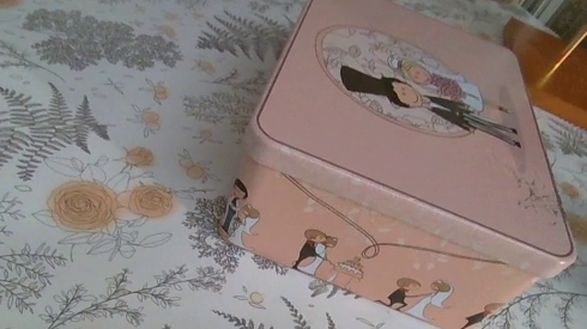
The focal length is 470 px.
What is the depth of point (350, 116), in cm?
25.8
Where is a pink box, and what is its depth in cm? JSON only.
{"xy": [410, 168], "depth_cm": 24.1}
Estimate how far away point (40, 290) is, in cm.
23.8
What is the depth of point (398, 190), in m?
0.23
